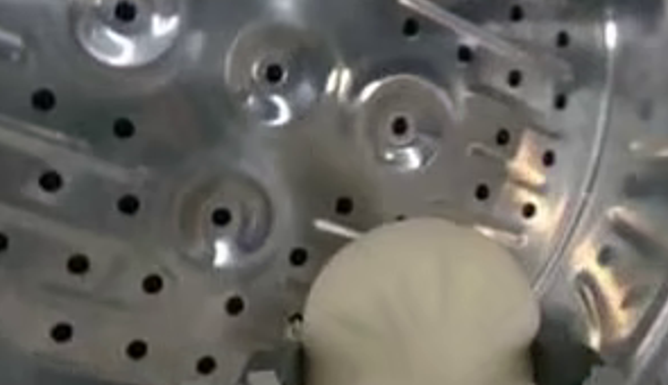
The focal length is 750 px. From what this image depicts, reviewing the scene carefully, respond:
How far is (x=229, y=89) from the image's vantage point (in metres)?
0.250

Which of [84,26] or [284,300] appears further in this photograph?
[284,300]

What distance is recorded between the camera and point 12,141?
0.760ft

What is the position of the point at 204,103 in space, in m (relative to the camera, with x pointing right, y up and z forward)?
(-0.042, 0.029, 0.249)

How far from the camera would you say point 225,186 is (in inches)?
10.10

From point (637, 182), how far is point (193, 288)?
16.9 centimetres

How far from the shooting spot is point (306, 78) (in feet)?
0.848

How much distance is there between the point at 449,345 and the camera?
210 millimetres

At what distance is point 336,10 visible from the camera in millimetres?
258

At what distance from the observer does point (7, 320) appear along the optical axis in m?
0.241

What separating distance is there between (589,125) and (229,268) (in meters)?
0.154

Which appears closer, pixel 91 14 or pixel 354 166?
pixel 91 14

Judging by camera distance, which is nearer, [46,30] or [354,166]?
[46,30]

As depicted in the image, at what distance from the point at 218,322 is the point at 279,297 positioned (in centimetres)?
2.3

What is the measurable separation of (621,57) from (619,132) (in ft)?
0.097

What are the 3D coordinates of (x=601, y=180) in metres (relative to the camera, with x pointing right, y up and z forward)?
(0.108, 0.005, 0.294)

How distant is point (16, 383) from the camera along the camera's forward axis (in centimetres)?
24.2

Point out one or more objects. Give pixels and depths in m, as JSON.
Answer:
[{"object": "baozi", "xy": [413, 324], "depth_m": 0.212}, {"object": "perforated tray", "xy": [136, 75], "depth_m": 0.240}]
